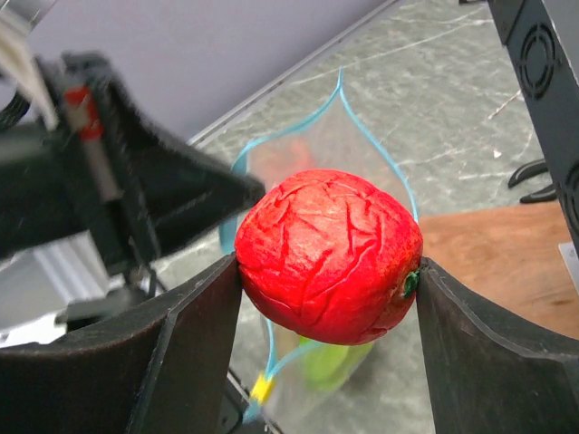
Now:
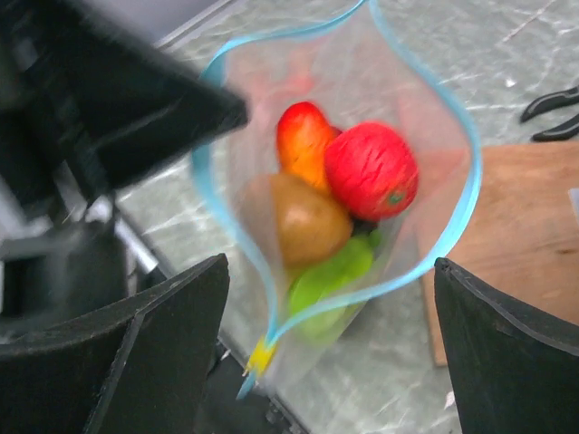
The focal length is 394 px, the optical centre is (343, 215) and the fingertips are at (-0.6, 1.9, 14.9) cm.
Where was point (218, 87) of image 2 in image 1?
[244, 175]
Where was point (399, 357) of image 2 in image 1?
[409, 409]
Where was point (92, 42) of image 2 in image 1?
[162, 153]
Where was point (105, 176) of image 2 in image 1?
[159, 246]
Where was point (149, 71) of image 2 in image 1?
[197, 168]
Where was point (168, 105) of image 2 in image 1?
[207, 191]
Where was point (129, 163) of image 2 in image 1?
[173, 237]
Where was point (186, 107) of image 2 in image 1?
[219, 192]
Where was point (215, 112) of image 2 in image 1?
[240, 194]
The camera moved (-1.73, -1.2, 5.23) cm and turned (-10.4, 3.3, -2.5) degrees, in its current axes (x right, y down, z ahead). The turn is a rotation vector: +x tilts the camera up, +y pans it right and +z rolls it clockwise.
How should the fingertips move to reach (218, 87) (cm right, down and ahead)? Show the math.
In image 1: (244, 175)
Lens distortion: small
Without the rotation = (244, 175) rotated by (10.4, -3.3, 2.5) degrees = (219, 94)
Shift in y = 94 − 87 = 7 px, too small to triangulate
Depth ≈ 17.9 cm
Right of the camera = (x − centre x) × depth / focal length = (218 − 343) × 17.9 / 394 = -5.7 cm
Down from the camera = (y − centre y) × depth / focal length = (87 − 215) × 17.9 / 394 = -5.8 cm
Offset = (right, down, depth) − fingertips = (-5.7, -5.8, 17.9) − (-0.6, 1.9, 14.9) = (-5.1, -7.7, 3.0) cm
Between the fingers? no
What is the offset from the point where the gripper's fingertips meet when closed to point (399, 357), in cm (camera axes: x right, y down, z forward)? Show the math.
In image 1: (409, 409)
Lens distortion: small
Without the rotation = (409, 409) rotated by (10.4, -3.3, 2.5) degrees = (376, 328)
Shift in y = 328 − 357 = -29 px
Pixels from centre = 328 − 215 = 113 px
Depth = (focal length × move down − pixels from centre × move ahead) / shift = (394 × (-1.2) − 113 × 5.23) / (-29) = (-472.8 − 590.99) / (-29) = -1063.79 / (-29) = 36.7 cm
Right of the camera = (x − centre x) × depth / focal length = (399 − 343) × 36.7 / 394 = 5.2 cm
Down from the camera = (y − centre y) × depth / focal length = (357 − 215) × 36.7 / 394 = 13.2 cm
Offset = (right, down, depth) − fingertips = (5.2, 13.2, 36.7) − (-0.6, 1.9, 14.9) = (5.8, 11.3, 21.8) cm
Between the fingers? no
